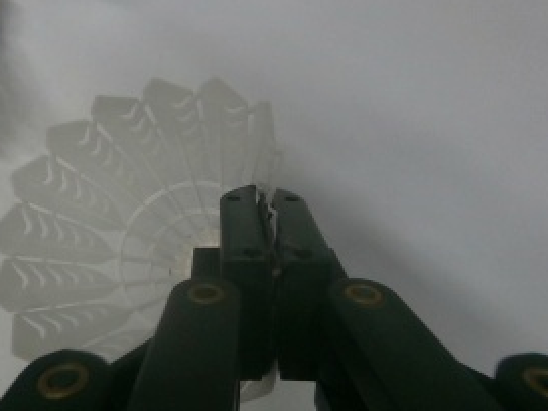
Of the spot at <518, 146> and the spot at <21, 335>, the more remote from the camera is the spot at <518, 146>.
Between the spot at <121, 61> and the shuttlecock at pixel <131, 222>, the one that comes first in depth is the shuttlecock at pixel <131, 222>.
The z-distance from the camera to the spot at <440, 49> is 20.3 centimetres.
Of the spot at <355, 389> and the spot at <309, 405>, nearest the camera position is the spot at <355, 389>.
